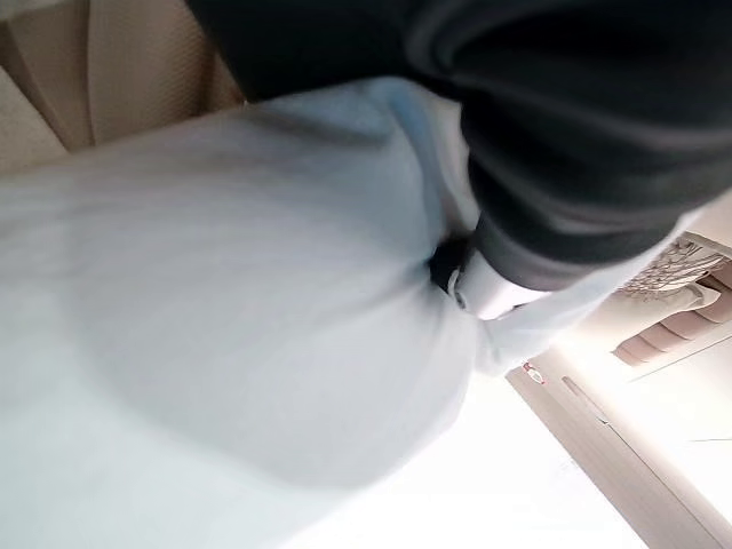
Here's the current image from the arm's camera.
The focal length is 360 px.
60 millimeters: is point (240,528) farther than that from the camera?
yes
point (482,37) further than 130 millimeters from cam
no
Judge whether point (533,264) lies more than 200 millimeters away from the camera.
no
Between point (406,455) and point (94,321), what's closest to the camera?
point (94,321)
